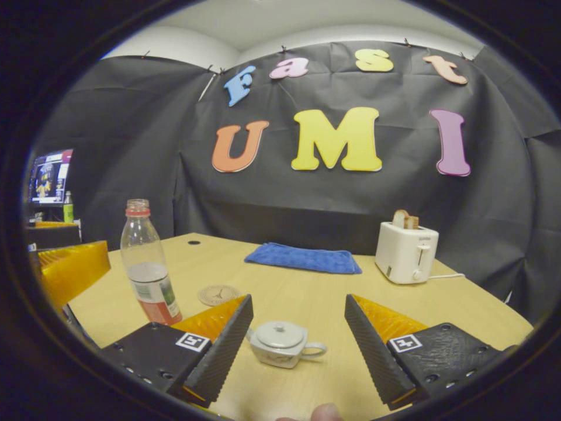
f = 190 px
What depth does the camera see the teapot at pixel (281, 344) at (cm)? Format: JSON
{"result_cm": 15.4}

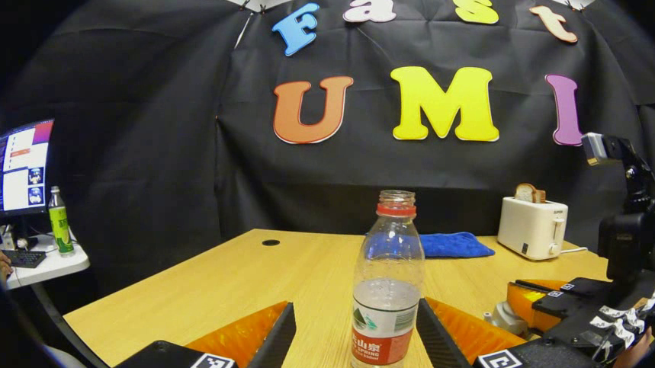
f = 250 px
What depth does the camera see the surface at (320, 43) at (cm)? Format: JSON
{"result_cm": 82.0}

